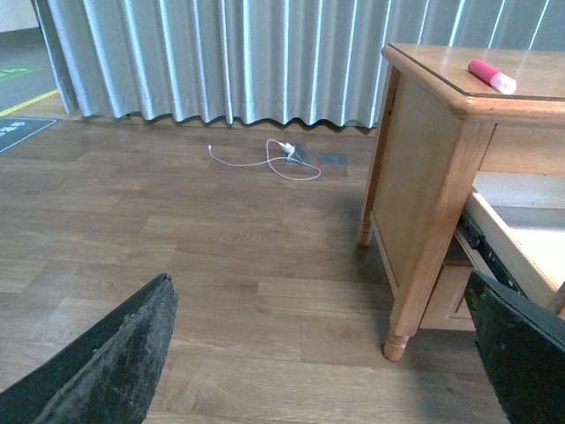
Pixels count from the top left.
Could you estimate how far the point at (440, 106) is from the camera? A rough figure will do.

approx. 46 centimetres

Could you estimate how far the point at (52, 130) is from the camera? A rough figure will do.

approx. 157 centimetres

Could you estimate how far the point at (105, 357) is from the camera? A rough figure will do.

approx. 7 centimetres

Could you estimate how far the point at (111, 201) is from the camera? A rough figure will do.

approx. 112 centimetres

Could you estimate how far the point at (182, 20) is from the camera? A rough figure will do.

approx. 146 centimetres

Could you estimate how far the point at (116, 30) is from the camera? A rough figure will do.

approx. 149 centimetres

